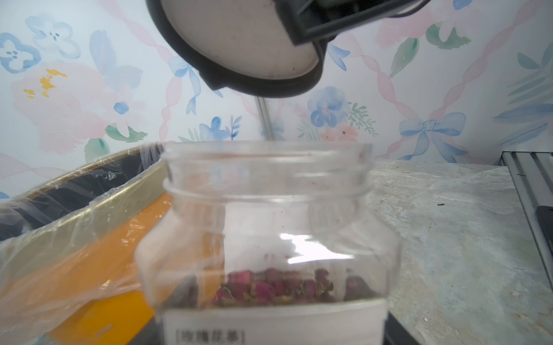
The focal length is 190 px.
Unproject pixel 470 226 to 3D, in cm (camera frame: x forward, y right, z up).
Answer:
(34.6, 35.5, -8.5)

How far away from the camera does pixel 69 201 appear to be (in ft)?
0.98

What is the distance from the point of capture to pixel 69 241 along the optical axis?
0.505ft

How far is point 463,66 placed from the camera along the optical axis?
0.45 m

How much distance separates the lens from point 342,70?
60.3 cm

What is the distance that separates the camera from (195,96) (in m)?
0.62

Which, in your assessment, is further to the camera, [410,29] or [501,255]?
[410,29]

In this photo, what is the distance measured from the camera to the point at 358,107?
0.63m

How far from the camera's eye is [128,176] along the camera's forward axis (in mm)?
348

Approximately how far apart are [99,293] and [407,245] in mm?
431

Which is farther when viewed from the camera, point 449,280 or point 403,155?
point 403,155

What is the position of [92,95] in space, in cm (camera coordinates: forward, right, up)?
(44.0, -41.1, 17.2)

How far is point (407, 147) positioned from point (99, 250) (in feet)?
2.38

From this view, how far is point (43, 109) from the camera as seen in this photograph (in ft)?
1.27

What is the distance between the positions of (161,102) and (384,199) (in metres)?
0.64

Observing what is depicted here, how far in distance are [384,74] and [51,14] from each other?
0.77 m
